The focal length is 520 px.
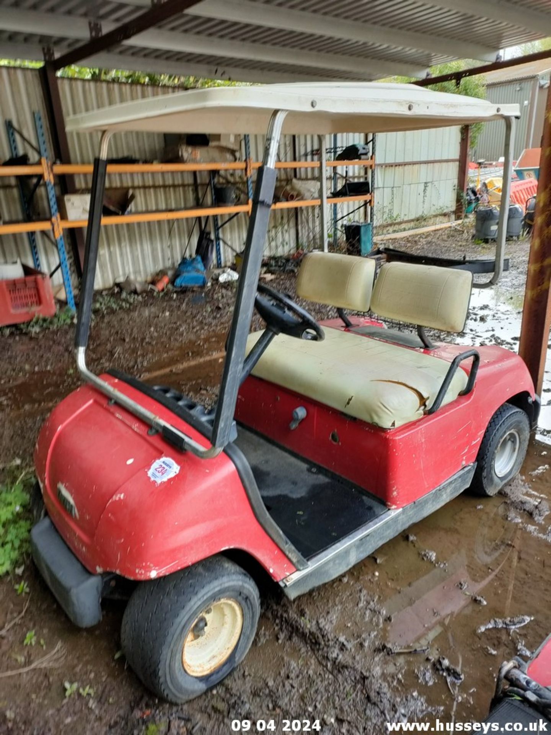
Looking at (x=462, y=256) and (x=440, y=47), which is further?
(x=462, y=256)

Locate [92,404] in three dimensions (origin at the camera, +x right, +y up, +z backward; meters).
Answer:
(-0.81, -0.16, -2.30)

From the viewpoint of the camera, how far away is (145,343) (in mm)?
6000

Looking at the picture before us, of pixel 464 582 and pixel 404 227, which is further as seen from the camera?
pixel 404 227

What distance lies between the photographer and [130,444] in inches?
77.3

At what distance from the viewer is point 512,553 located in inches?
103

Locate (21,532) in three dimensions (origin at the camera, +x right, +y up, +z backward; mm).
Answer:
(-1304, -845, -2676)

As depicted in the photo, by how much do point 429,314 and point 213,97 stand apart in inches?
67.1

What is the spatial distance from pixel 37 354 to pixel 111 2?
3.77 meters

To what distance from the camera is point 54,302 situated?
6715 millimetres

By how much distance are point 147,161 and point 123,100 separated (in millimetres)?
1460

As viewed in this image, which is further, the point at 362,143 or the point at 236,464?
the point at 362,143

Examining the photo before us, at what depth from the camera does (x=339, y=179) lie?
39.8 ft

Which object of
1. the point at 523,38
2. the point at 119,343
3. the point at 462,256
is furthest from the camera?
the point at 462,256

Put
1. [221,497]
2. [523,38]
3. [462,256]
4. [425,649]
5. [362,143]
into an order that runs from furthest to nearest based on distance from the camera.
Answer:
[362,143] > [462,256] > [523,38] > [425,649] > [221,497]

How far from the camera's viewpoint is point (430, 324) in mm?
2779

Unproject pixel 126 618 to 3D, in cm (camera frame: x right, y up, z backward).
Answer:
(-52, -88, -182)

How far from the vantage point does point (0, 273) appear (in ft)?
20.5

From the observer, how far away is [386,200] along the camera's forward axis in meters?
13.1

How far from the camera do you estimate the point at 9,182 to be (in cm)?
710

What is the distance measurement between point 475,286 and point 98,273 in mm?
6595

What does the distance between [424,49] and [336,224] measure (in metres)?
4.12

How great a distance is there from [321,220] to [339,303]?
2.83ft
